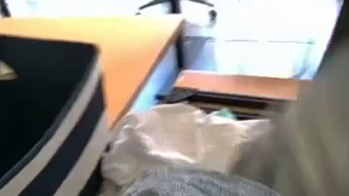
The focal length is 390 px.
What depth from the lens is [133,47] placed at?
1.10 metres

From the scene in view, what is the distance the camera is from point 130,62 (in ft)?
3.38

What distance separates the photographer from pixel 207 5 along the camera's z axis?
292.6 cm

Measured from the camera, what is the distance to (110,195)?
639 mm

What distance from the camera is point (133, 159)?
633mm

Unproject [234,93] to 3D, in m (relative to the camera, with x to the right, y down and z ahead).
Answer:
(0.121, -0.006, 0.844)

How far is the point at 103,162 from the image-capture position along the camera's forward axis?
63.9 centimetres

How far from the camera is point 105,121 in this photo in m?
0.65

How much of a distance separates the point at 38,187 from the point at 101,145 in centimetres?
20.9

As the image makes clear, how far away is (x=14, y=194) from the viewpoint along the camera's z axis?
1.274ft

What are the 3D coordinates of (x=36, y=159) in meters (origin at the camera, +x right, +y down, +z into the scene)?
(-0.150, 0.066, 0.408)

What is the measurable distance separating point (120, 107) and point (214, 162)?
0.31 metres

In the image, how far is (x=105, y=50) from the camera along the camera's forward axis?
3.642ft

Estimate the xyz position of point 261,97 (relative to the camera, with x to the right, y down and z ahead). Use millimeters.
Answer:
(170, 2, 821)

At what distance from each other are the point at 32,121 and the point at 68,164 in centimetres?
21.2

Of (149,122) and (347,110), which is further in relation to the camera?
(149,122)

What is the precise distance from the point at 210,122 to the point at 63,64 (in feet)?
0.88

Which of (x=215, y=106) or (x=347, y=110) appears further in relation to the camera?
(x=215, y=106)

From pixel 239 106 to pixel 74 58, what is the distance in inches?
14.88

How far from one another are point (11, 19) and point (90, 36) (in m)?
0.40
